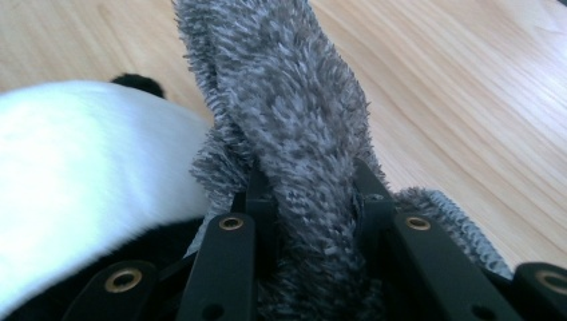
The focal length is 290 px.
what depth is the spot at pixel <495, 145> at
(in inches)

around 7.2 in

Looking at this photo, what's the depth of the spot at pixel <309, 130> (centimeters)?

around 8.3 cm

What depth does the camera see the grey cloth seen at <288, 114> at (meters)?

around 0.084 m

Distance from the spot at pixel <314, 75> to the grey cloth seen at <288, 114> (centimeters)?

around 1.7 cm

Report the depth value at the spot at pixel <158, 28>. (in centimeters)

around 23.3 cm

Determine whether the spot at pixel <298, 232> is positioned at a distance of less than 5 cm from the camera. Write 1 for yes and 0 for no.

0

